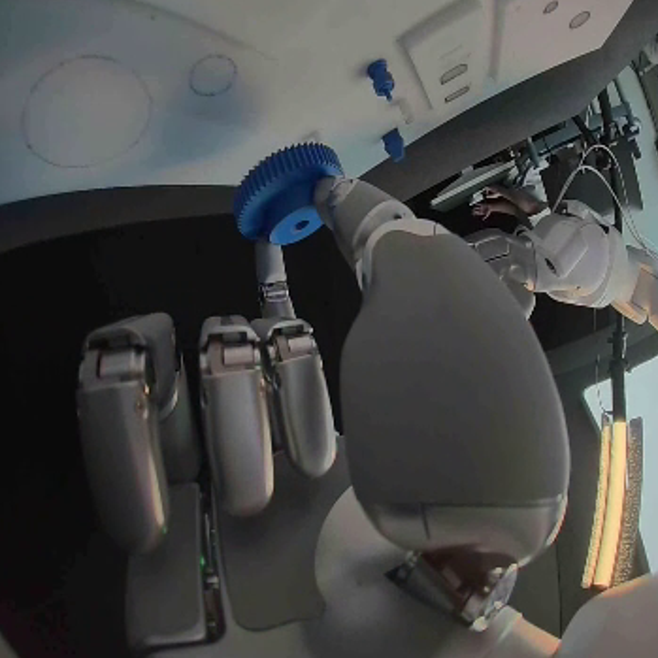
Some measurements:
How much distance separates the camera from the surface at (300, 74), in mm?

Looks like 115 millimeters.

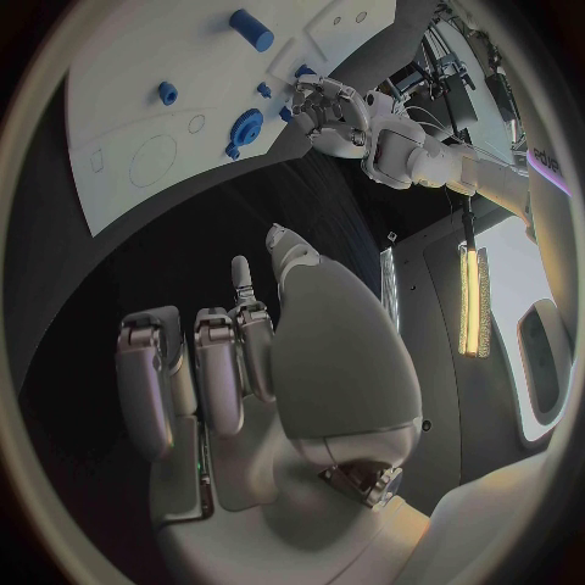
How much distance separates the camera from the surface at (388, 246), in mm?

Looks like 2494 millimeters.

